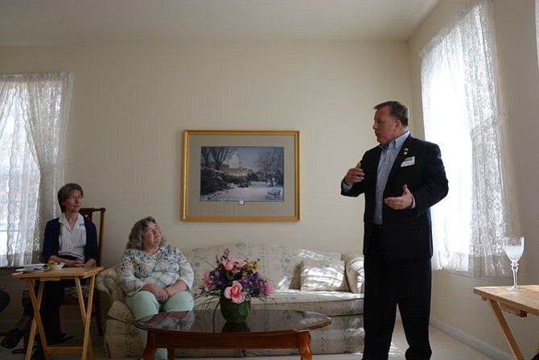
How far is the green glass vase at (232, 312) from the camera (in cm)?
249.6
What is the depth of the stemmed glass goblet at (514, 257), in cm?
211.9
